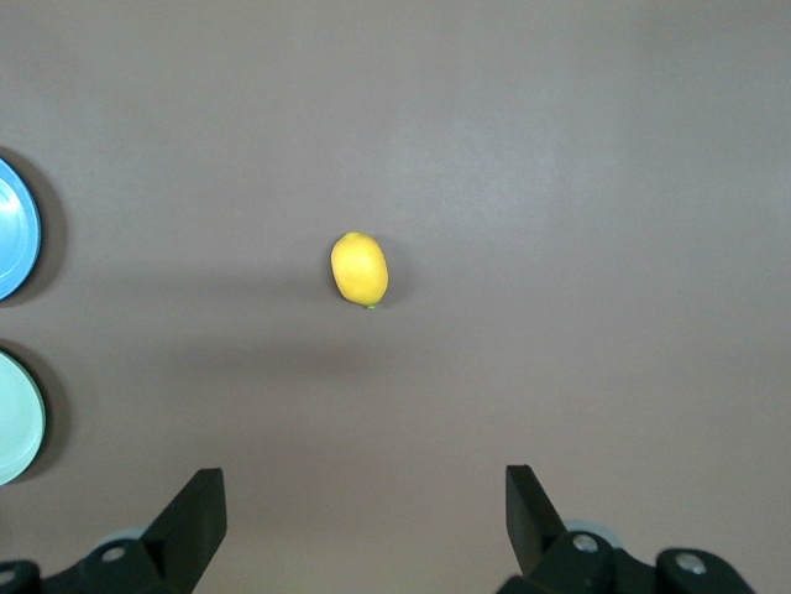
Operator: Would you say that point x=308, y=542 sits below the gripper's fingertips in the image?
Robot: Yes.
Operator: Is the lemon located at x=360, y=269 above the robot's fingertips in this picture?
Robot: Yes.
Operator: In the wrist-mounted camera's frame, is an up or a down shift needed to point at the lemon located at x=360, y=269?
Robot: Up.
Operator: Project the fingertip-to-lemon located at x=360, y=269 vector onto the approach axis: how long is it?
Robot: 378 millimetres.
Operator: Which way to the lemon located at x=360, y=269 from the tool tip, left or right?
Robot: Left.
